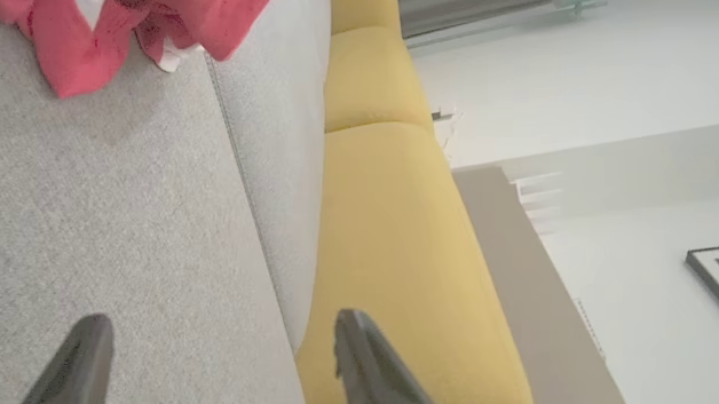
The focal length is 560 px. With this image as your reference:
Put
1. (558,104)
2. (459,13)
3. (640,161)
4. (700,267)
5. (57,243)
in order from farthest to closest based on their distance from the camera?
(459,13) → (558,104) → (640,161) → (700,267) → (57,243)

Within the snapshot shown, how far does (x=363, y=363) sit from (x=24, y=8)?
157mm

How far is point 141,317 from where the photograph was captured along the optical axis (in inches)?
9.19

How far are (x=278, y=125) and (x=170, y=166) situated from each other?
1.586 ft

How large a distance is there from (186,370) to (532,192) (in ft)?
6.569

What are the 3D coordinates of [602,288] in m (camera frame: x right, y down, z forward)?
(0.724, 0.274, 1.893)

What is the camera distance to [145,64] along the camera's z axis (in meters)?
0.289

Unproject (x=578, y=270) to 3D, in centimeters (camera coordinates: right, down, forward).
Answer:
(68.5, 22.9, 198.5)

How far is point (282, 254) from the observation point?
76.8cm

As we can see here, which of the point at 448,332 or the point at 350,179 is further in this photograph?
the point at 350,179

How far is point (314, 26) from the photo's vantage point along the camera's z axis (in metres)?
1.583

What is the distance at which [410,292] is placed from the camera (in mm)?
1047

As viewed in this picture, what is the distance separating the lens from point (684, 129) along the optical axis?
214.6 centimetres

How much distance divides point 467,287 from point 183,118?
82.7cm

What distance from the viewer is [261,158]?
0.706 metres

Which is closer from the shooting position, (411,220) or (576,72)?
(411,220)

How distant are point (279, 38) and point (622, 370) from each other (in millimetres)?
1265

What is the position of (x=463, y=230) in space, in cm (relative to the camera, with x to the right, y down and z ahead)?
(21.3, 6.5, 128.4)

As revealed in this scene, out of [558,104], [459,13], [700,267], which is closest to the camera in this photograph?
[700,267]

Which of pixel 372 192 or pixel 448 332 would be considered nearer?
pixel 448 332

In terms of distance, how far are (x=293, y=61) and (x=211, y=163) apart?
65.9cm

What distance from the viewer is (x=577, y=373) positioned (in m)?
1.264

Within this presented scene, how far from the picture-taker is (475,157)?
2209mm
